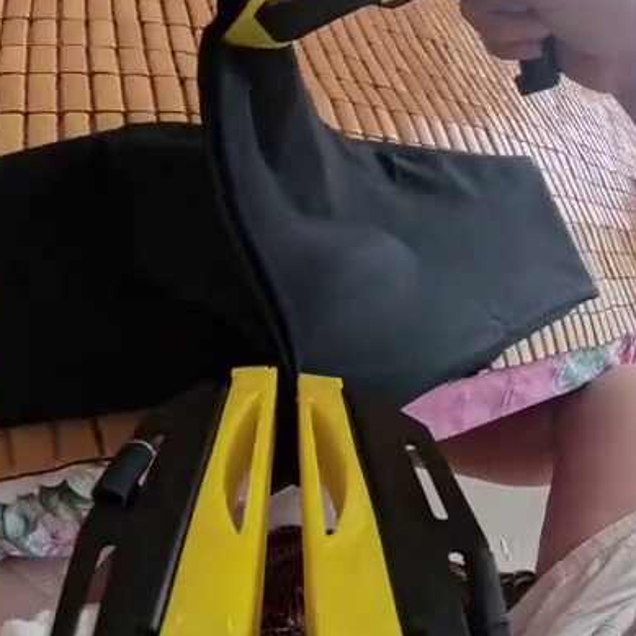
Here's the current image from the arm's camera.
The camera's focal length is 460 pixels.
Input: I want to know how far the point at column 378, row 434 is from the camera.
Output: approximately 9.7 centimeters
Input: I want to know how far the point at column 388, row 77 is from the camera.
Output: approximately 44.6 centimeters
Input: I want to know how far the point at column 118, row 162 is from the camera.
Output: approximately 23.6 centimeters
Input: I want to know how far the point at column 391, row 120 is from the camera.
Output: approximately 41.6 centimeters
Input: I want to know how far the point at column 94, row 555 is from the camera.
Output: approximately 6.5 centimeters
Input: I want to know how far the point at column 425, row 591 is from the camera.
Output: approximately 6.4 centimeters
